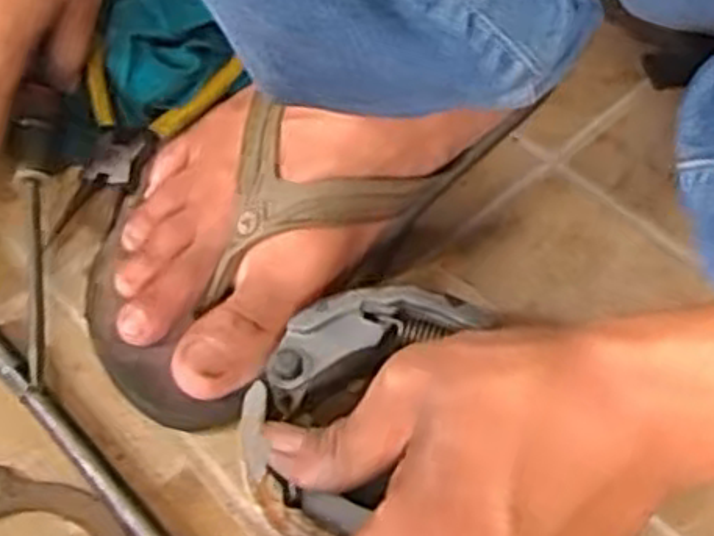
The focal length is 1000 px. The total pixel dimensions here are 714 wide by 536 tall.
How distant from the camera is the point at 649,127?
0.465m

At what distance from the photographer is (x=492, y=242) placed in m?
0.427

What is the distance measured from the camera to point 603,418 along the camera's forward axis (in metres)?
0.286

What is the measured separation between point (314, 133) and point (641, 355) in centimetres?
16.5

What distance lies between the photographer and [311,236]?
1.237 feet

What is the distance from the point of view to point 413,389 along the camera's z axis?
0.306 metres

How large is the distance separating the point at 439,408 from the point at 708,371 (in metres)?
0.076

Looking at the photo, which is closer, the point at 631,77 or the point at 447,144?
the point at 447,144

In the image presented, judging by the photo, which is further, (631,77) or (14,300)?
(631,77)

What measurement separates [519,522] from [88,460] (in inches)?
6.34

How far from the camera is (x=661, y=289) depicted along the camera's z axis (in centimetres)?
40.8

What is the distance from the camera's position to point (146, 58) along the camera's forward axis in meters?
0.439

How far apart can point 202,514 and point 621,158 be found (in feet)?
0.784

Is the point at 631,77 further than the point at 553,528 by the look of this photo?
Yes

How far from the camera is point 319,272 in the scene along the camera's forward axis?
38.0 cm

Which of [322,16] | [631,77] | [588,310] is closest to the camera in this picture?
[322,16]

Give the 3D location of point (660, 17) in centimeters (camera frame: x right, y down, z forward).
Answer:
(11.3, -9.3, 36.5)

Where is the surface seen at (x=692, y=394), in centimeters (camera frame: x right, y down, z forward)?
(9.3, 3.5, 27.8)

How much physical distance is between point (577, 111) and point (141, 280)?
216 millimetres

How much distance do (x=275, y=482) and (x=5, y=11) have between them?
20.5 cm

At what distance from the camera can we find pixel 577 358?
0.955 ft

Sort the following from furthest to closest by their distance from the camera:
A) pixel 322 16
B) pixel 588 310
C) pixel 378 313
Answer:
pixel 588 310 → pixel 378 313 → pixel 322 16

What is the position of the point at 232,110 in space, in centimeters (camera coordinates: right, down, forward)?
(-5.2, -6.7, 42.2)
